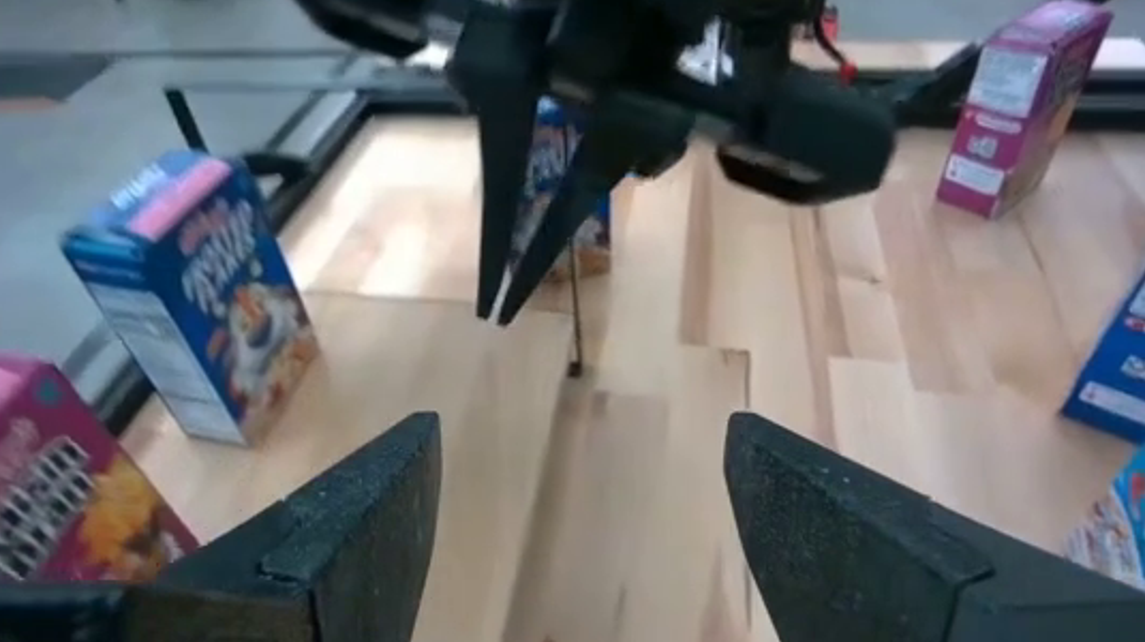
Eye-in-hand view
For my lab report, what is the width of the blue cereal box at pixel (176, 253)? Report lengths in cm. 7.7 centimeters
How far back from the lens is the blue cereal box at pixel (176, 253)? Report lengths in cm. 27.5 centimeters
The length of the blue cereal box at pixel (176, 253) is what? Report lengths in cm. 12.7 centimeters
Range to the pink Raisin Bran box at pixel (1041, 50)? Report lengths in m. 0.410 meters
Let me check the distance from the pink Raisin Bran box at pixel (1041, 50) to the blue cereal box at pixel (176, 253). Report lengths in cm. 48.7 centimeters
